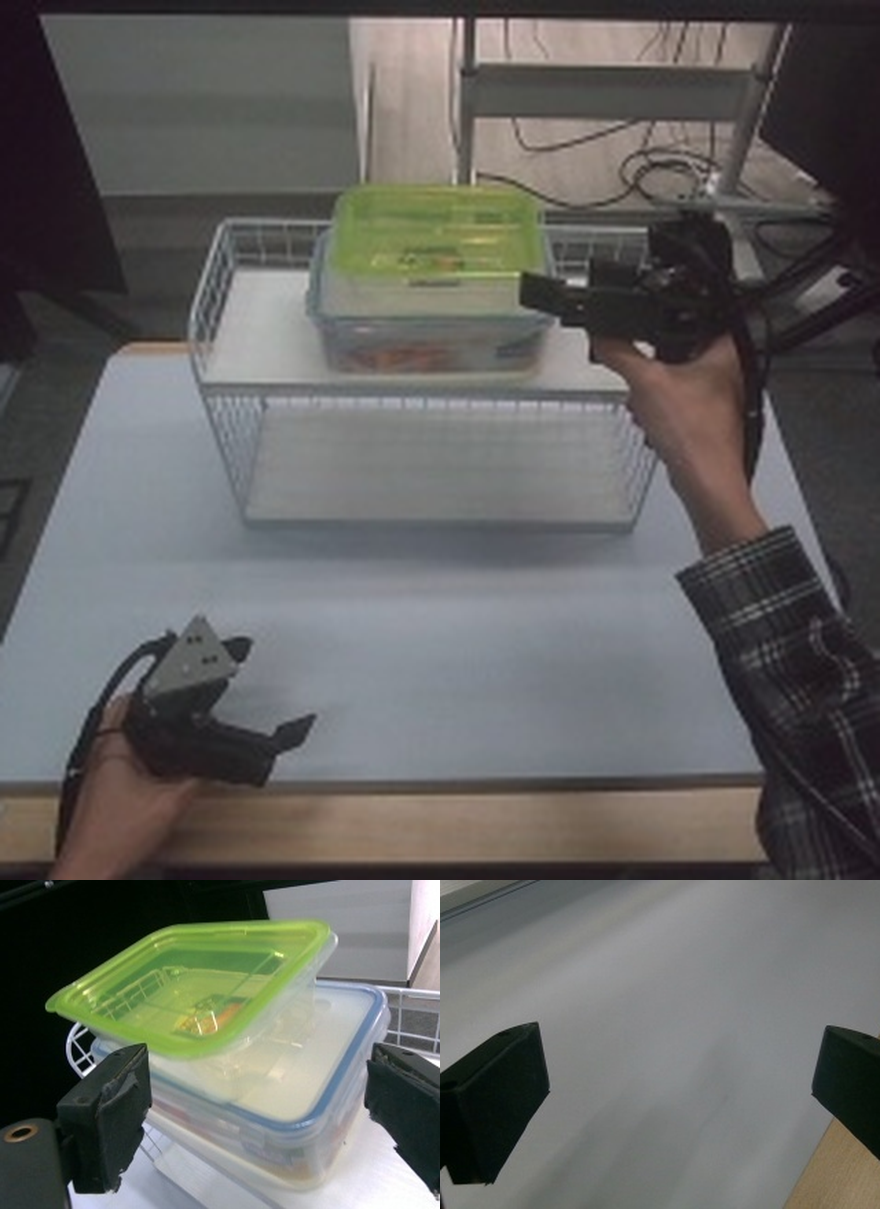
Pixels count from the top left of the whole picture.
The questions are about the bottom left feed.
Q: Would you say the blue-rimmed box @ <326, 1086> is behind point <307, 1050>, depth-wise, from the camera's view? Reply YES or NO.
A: NO
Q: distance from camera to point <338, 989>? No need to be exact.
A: Depth: 20 centimetres.
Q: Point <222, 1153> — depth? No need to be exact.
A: 20 centimetres from the camera.
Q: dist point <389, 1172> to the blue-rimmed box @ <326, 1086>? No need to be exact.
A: Best guess: 7 centimetres.
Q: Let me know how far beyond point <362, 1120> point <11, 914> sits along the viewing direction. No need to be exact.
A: 72 centimetres farther.
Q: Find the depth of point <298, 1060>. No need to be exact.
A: 16 centimetres.
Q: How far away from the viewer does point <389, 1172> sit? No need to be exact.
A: Looks like 16 centimetres.
